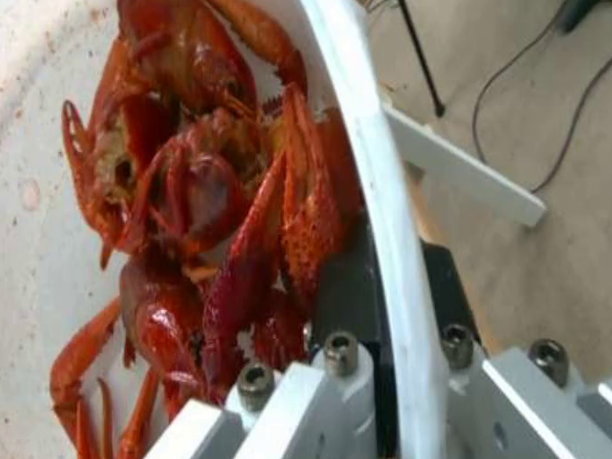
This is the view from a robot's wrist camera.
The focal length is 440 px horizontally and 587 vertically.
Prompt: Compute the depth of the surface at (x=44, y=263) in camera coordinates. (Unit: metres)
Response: approximately 0.211 meters

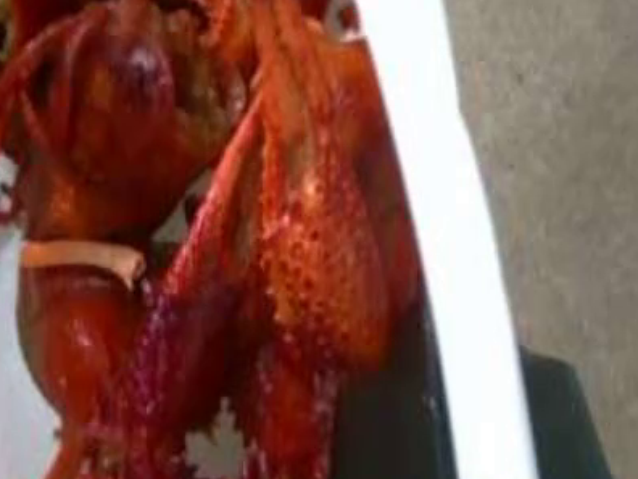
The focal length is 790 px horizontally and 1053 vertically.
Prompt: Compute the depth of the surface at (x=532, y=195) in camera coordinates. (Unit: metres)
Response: approximately 0.712 meters

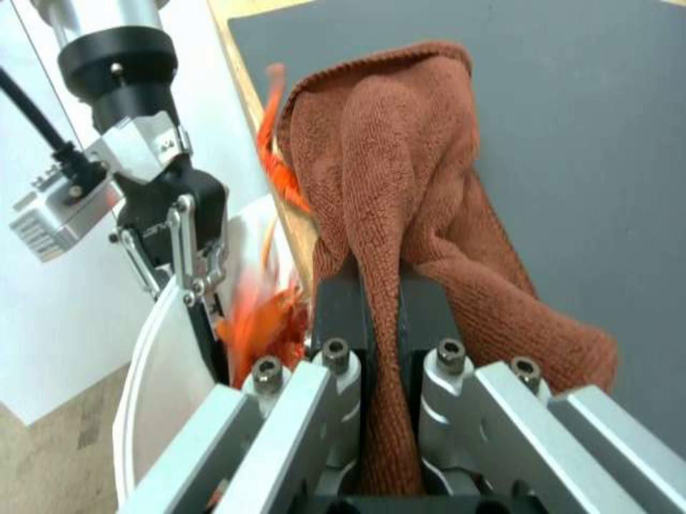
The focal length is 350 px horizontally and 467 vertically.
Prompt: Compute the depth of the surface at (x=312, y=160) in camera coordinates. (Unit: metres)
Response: approximately 0.159 meters

